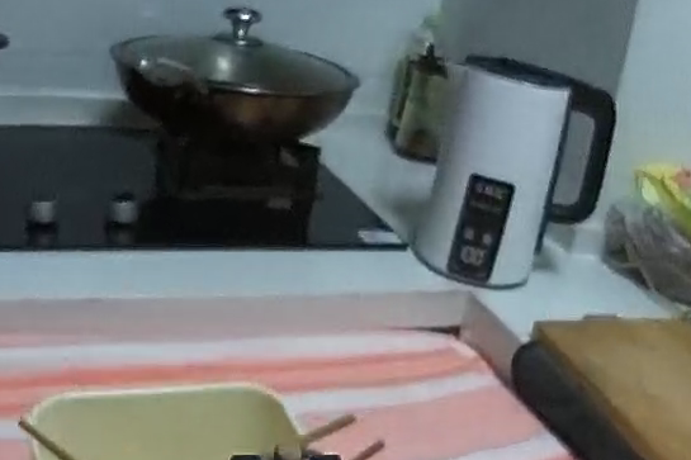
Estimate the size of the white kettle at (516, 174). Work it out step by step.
True span ~ 24.8 cm
Edges: (489, 287), (543, 69)
Span in pixels = sqrt((543 - 489)**2 + (287 - 69)**2) = 225 px
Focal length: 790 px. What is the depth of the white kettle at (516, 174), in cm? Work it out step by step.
Depth = focal length * true span / span in pixels = 790 * 24.8 / 225 = 87.1 cm
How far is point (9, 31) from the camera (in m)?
1.126
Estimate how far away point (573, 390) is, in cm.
68.0
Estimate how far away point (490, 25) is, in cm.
118.1
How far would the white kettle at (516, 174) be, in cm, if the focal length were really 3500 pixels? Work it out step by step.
Depth = focal length * true span / span in pixels = 3500 * 24.8 / 225 = 385.8 cm
